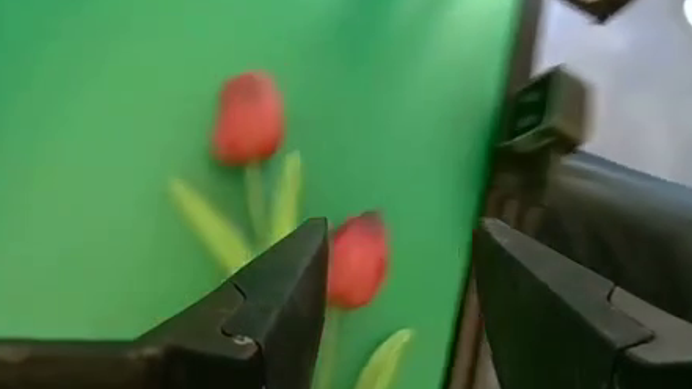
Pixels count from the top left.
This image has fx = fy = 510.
### If a finger tracing straight across the picture must touch the green flower stem at (251, 171) before the red tulip at (360, 254), does it start from the left or right?
Left

### Sweeping across the picture rightward, which of the green flower stem at (251, 171) or the red tulip at (360, 254) gets touched first?
The green flower stem

